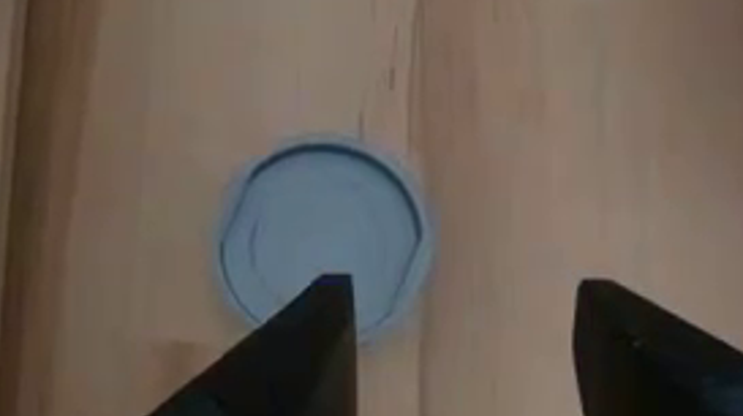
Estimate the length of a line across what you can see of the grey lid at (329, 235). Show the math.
Actual size: about 6.0 cm
Endpoints: (223, 220), (430, 251)
Size in pixels = sqrt((430 - 223)^2 + (251 - 220)^2) = 209 px
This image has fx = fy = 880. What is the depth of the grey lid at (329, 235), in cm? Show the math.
Distance = focal length * actual size / size in pixels = 880 * 6.0 / 209 = 25.3 cm
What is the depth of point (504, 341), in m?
0.285
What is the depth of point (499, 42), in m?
0.311
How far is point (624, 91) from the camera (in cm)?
31.4
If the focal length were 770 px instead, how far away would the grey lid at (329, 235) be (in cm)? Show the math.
Distance = focal length * actual size / size in pixels = 770 * 6.0 / 209 = 22.1 cm
